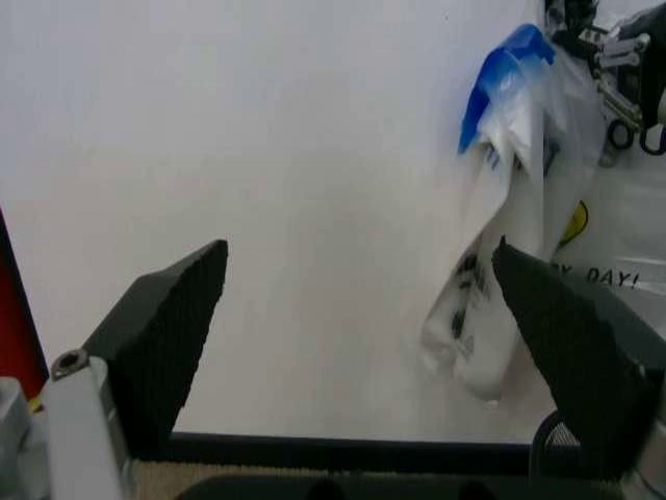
Input: Checking: how far is the spot at (538, 217) from my camera right now? No need to be exact.
Output: 38 centimetres
Input: Less than 30 centimetres between the lens and the spot at (352, 81)?
Output: Nope
Input: Is the spot at (502, 101) nearer to the camera than the spot at (163, 173), or the other way round?
Output: The spot at (502, 101)
Input: Estimate the depth separation of the spot at (62, 154) relative to the spot at (535, 63). No need to be exact.
Output: 14 centimetres
Input: Checking: how far is the spot at (535, 63) from the spot at (502, 101)? No need to be exact.
Output: 4 centimetres
Input: How much distance separates the camera from the spot at (204, 91)? No need to be exact.
Output: 45 centimetres
